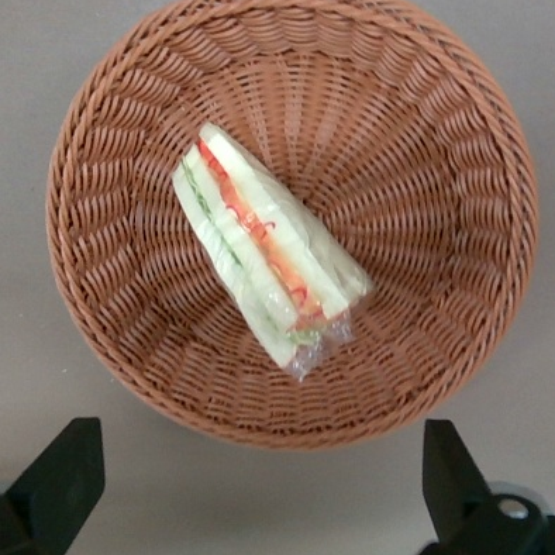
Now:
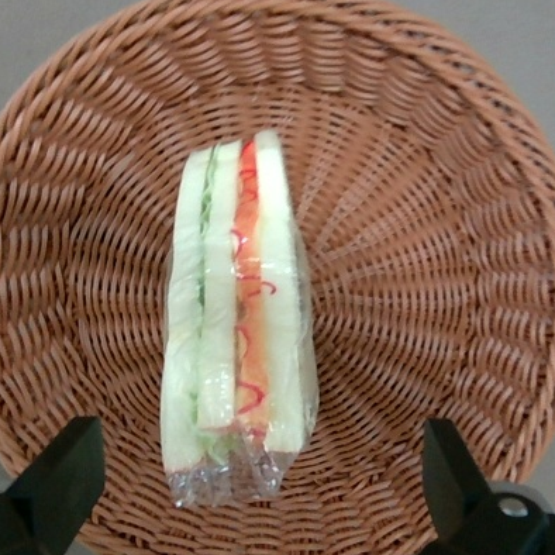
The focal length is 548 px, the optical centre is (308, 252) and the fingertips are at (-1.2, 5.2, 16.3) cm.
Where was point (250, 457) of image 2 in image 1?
[322, 329]
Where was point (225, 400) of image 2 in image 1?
[283, 307]
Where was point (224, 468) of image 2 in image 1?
[312, 345]
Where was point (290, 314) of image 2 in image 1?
[292, 232]
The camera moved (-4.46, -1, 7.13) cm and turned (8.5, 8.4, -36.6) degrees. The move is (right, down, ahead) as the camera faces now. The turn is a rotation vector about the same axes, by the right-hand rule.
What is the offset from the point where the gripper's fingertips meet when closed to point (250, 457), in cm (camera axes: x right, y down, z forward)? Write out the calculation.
In image 1: (322, 329)
Lens distortion: small
With the camera's turn undone = (322, 329) rotated by (-8.5, -8.4, 36.6) degrees = (169, 378)
Shift in x = 169 - 250 = -81 px
Pixels from centre = 169 - 308 = -139 px
Depth = (focal length × move right - pixels from centre × move ahead) / shift = (548 × (-4.46) - (-139) × 7.13) / (-81) = (-2444.08 - (-991.07)) / (-81) = -1453.01 / (-81) = 17.9 cm
Right of the camera = (x - centre x) × depth / focal length = (250 - 308) × 17.9 / 548 = -1.9 cm
Down from the camera = (y - centre y) × depth / focal length = (457 - 252) × 17.9 / 548 = 6.7 cm
From the fingertips = (right, down, depth) - fingertips = (-1.9, 6.7, 17.9) - (-1.2, 5.2, 16.3) = (-0.7, 1.5, 1.6) cm
Is that point where the fingertips would close? maybe
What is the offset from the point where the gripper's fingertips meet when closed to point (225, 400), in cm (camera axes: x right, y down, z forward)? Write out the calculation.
In image 1: (283, 307)
Lens distortion: small
With the camera's turn undone = (283, 307) rotated by (-8.5, -8.4, 36.6) degrees = (150, 335)
Shift in x = 150 - 225 = -75 px
Pixels from centre = 150 - 308 = -158 px
Depth = (focal length × move right - pixels from centre × move ahead) / shift = (548 × (-4.46) - (-158) × 7.13) / (-75) = (-2444.08 - (-1126.54)) / (-75) = -1317.54 / (-75) = 17.6 cm
Right of the camera = (x - centre x) × depth / focal length = (225 - 308) × 17.6 / 548 = -2.7 cm
Down from the camera = (y - centre y) × depth / focal length = (400 - 252) × 17.6 / 548 = 4.8 cm
From the fingertips = (right, down, depth) - fingertips = (-2.7, 4.8, 17.6) - (-1.2, 5.2, 16.3) = (-1.5, -0.4, 1.3) cm
Is that point where the fingertips would close? maybe
